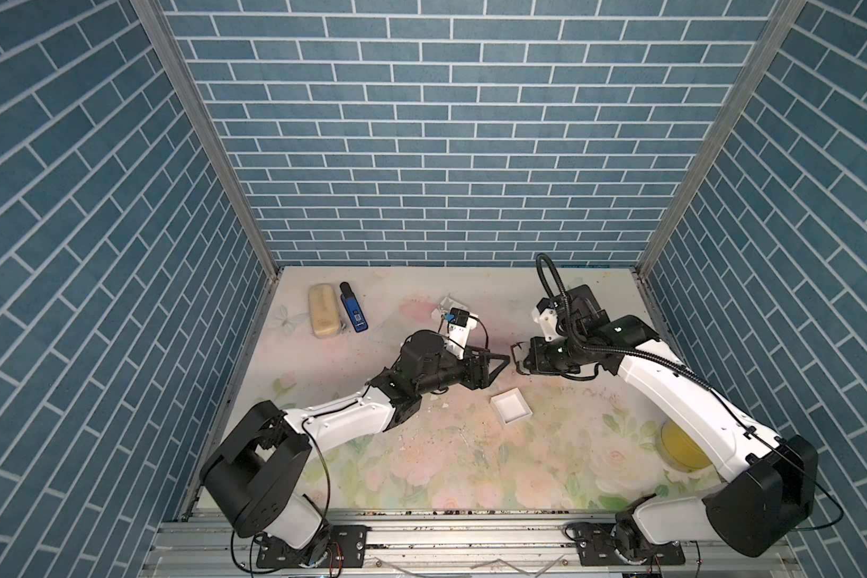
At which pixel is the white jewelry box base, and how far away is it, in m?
(511, 406), 0.946 m
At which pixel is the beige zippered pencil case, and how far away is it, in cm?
(325, 322), 105.1 cm
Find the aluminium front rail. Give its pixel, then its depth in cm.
(448, 558), 74.4 cm
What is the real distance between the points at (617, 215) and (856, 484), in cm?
75.3
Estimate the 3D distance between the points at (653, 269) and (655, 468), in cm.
64.0
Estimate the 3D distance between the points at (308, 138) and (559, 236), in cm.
74.7
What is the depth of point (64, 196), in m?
0.579
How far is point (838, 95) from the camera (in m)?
0.658
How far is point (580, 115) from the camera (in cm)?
90.7
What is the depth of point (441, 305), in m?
1.095
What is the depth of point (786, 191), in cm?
75.7
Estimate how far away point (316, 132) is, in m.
0.931
